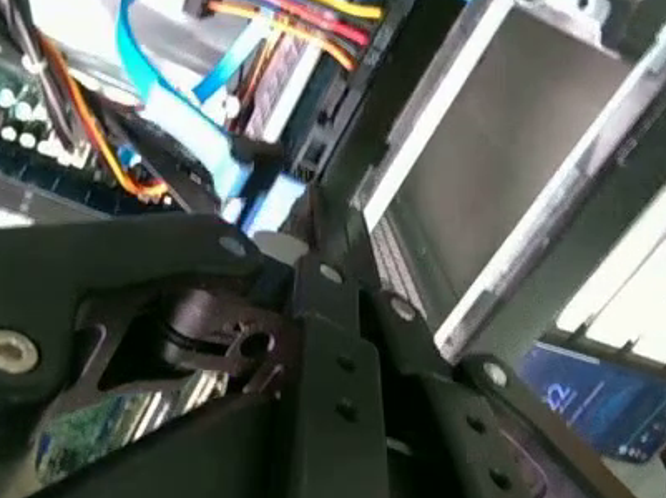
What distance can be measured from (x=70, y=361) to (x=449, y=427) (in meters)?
0.053

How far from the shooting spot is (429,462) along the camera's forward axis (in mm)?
94

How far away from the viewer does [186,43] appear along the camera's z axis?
12.70 inches

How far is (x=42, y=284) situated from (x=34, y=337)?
0.011 meters

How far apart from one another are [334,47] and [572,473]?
4.72 inches

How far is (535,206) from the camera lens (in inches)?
7.85

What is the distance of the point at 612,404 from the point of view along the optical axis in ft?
1.536

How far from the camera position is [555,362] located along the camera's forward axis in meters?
0.441

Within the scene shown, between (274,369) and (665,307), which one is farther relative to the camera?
(665,307)

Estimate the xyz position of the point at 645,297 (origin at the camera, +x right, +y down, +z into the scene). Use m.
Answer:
(0.201, 0.032, 0.439)

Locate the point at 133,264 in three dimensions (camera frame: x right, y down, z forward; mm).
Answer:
(-30, 2, 96)

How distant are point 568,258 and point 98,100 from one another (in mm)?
192

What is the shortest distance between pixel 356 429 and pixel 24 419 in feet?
0.130

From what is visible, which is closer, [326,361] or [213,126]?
[326,361]

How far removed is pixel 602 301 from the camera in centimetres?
43.6

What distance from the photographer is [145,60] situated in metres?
0.152

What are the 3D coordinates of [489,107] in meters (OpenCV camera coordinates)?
(0.068, -0.063, 0.300)

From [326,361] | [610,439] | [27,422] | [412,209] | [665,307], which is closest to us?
[27,422]

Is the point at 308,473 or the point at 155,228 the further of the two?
the point at 155,228

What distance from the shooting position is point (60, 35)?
31.5cm

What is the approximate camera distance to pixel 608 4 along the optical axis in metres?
0.180

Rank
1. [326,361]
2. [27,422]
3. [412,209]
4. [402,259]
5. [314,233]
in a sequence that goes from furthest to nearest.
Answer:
[412,209] → [402,259] → [314,233] → [326,361] → [27,422]

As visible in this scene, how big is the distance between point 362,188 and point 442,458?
12.4 centimetres
